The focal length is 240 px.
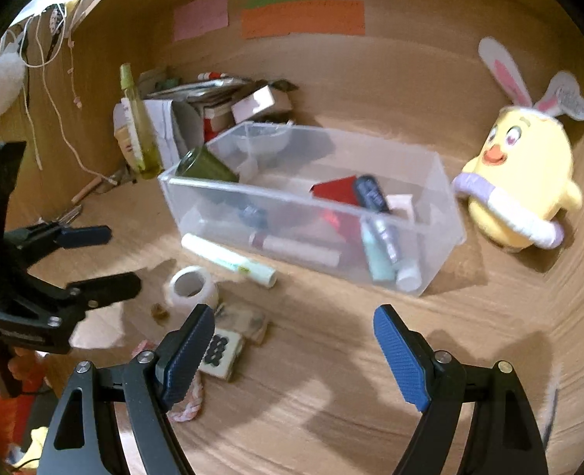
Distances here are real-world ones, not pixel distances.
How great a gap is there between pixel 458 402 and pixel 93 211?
1.601 feet

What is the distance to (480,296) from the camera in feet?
0.568

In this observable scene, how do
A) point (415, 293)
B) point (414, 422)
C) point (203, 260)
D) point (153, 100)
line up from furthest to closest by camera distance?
point (153, 100) > point (203, 260) > point (415, 293) > point (414, 422)

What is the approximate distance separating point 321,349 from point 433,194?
189mm

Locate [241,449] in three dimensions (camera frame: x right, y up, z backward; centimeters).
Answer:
(-3.2, -13.0, -10.2)

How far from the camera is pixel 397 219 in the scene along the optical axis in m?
0.143

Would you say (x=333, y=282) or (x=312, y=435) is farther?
(x=333, y=282)

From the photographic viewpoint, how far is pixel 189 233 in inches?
9.64

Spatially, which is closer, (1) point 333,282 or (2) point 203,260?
(1) point 333,282

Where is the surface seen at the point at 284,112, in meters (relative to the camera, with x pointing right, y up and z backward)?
(-0.012, 0.207, -0.359)

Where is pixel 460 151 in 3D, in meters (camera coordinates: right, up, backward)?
(0.258, 0.135, -0.285)

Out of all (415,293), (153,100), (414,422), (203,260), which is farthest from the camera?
(153,100)

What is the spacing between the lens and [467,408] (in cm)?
10.4

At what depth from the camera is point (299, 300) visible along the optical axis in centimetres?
18.7

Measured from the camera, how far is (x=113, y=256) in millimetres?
229

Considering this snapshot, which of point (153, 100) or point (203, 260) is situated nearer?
point (203, 260)

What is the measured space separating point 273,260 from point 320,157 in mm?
155

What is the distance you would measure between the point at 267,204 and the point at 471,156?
0.330 m

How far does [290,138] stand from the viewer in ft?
0.955

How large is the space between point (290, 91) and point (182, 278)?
1.109 feet

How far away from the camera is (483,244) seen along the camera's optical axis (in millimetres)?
223

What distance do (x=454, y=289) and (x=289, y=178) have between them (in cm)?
24.9

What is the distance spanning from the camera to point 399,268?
16.8 cm
